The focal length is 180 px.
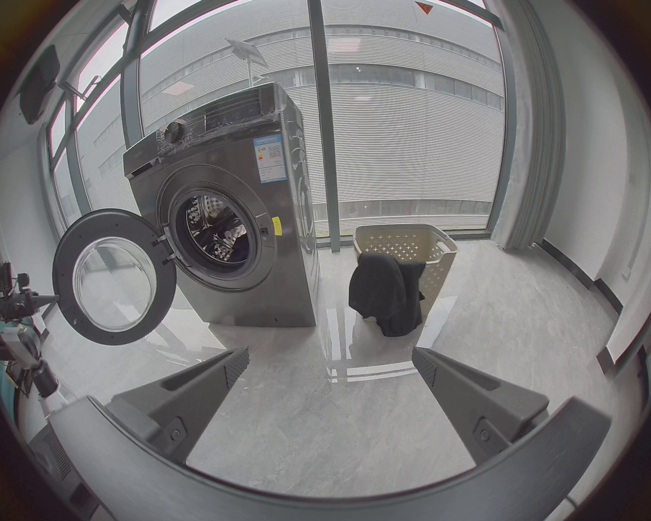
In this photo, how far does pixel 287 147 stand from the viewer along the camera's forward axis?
14.35 inches

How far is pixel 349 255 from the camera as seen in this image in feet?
3.965

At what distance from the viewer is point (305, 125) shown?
0.894 m

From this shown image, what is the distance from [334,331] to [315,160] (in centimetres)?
97.8

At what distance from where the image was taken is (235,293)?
0.625 m

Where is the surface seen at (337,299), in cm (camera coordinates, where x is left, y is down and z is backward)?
(-6.1, 20.1, -87.7)

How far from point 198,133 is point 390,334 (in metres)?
0.884

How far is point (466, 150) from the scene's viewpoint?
3.165ft

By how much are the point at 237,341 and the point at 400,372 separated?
0.682 metres

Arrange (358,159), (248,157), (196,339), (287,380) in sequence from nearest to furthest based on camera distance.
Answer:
(248,157), (287,380), (196,339), (358,159)

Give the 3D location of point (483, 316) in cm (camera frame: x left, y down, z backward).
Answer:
(-76.6, 27.6, -65.1)

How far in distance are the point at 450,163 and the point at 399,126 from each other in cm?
48.8

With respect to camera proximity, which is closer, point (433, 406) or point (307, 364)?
point (433, 406)

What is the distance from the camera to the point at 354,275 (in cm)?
56.9

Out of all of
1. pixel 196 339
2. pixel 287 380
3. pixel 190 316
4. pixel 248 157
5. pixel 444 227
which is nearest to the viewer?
pixel 248 157

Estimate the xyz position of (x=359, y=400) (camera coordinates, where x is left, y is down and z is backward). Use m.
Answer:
(-0.112, 0.460, -0.474)

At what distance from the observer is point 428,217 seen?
4.190 ft

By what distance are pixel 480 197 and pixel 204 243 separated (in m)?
1.983

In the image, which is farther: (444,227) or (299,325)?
(444,227)

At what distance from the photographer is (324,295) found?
90.6 centimetres

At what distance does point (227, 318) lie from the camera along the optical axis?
2.374 feet

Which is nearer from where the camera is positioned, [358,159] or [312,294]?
[312,294]

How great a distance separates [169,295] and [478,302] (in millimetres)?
1400
